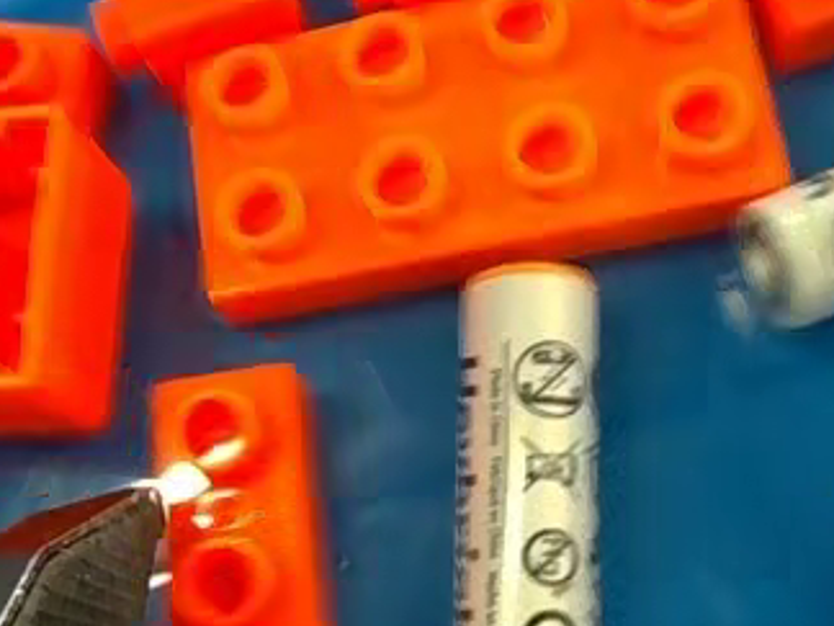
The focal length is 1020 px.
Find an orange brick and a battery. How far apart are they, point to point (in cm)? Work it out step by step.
Orange brick: pixel (580, 109), depth ~ 11.2 cm
Battery: pixel (523, 552), depth ~ 10.4 cm
Difference in the image plane ~ 4.9 cm
Depth difference = 11.2 - 10.4 = 0.8 cm
Distance = sqrt(difference in the image plane**2 + depth difference**2) = sqrt(4.9**2 + 0.8**2) = 5.0 cm
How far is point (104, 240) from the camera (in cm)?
12.0
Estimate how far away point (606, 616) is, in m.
0.109
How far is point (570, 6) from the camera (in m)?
0.115
